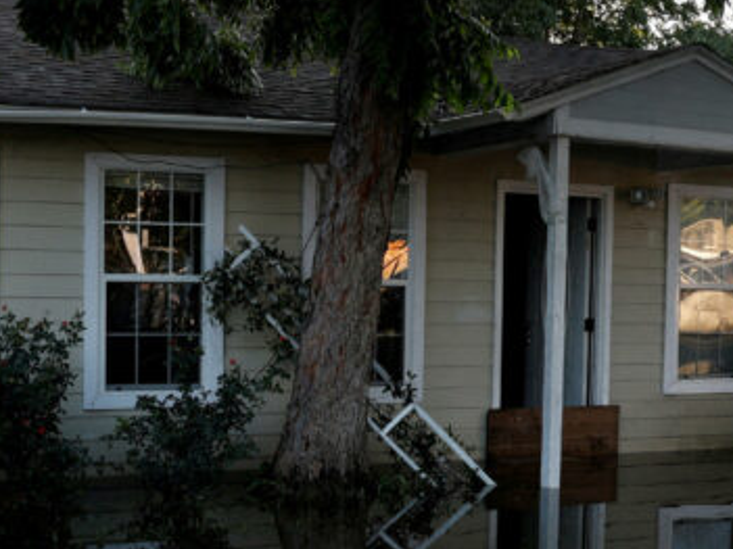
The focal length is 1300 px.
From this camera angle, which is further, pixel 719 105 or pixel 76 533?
pixel 719 105

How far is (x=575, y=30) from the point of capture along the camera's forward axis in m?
24.8

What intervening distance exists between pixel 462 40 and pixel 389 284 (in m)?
3.13

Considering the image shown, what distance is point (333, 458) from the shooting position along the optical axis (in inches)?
368

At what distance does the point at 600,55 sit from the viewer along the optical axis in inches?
466

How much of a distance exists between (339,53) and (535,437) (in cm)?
412

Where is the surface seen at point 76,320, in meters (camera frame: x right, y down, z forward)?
(-2.19, 0.35, 9.87)

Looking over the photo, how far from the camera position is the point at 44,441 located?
29.0 ft

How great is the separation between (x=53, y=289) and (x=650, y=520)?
480cm

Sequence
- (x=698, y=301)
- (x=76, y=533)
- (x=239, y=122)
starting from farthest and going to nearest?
(x=698, y=301) > (x=239, y=122) > (x=76, y=533)

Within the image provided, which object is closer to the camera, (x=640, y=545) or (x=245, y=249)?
(x=640, y=545)

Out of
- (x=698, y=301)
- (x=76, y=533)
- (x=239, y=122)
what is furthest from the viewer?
(x=698, y=301)

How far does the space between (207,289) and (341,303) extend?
153 centimetres

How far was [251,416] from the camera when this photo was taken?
9830mm

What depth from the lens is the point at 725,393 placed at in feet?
41.3

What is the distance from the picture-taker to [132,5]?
28.6 feet

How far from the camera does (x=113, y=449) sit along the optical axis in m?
10.1

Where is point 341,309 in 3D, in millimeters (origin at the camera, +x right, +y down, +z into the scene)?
(-177, 256, 9261)

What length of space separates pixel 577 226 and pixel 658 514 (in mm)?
3513

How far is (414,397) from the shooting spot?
10.6m

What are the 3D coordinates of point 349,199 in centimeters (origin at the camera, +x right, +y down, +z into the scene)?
(-12, -52, 919)

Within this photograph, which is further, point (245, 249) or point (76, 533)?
point (245, 249)

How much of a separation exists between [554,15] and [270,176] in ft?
42.7
